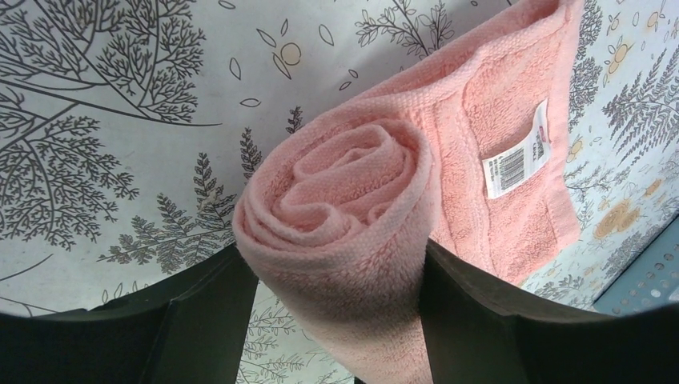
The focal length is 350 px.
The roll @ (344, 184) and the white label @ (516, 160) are 10.4 cm apart.
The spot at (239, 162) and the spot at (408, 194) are 6.4 cm apart.
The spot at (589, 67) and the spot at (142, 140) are 22.8 cm apart.
